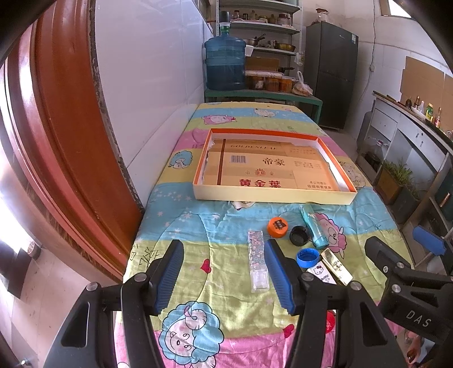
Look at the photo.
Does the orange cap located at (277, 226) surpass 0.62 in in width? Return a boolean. true
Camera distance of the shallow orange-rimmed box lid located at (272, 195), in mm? approx. 272 mm
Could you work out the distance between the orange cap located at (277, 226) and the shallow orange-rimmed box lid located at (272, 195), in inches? approx. 2.2 in
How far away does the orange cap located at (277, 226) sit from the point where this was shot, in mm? approx. 237 mm
